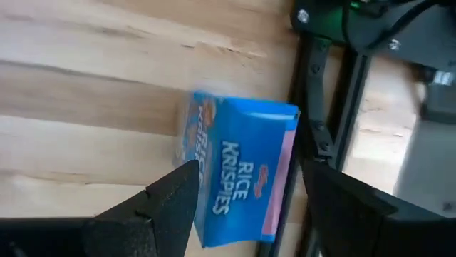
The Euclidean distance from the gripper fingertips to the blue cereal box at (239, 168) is 1 cm.
